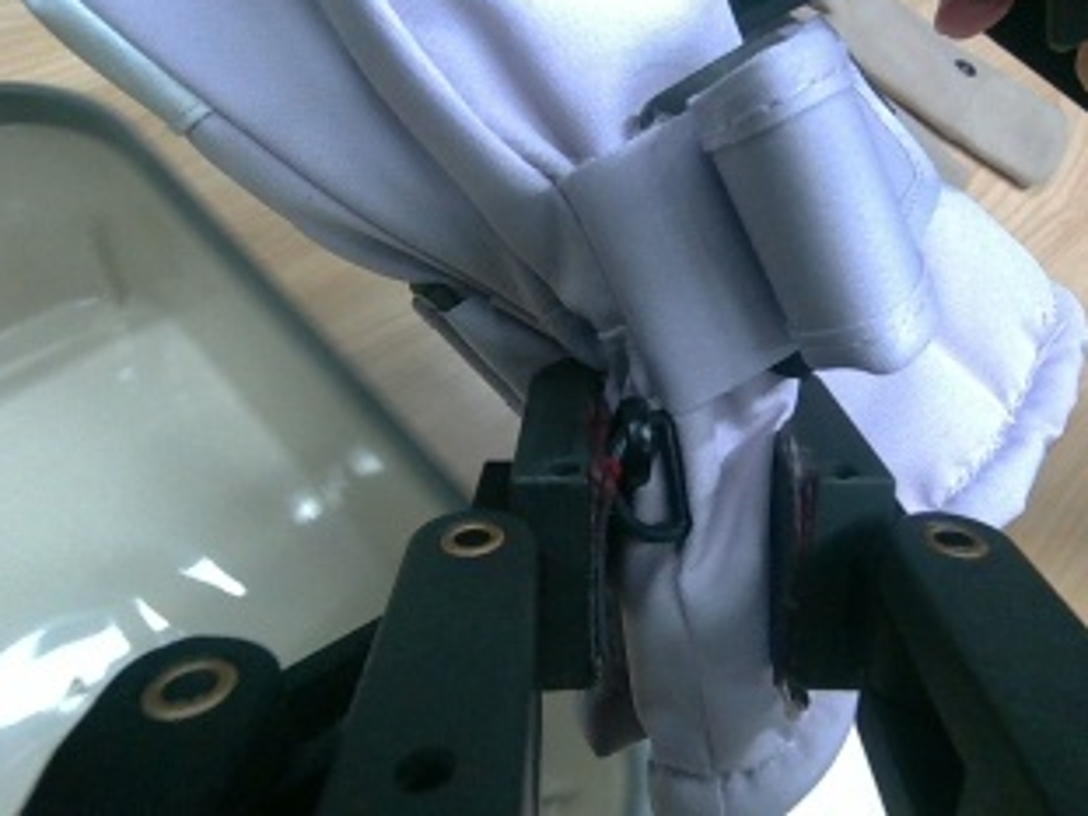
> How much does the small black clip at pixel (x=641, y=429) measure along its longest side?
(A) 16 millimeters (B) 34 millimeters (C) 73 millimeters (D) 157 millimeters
(A)
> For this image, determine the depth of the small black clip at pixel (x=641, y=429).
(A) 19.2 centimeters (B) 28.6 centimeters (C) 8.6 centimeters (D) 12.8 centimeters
(C)
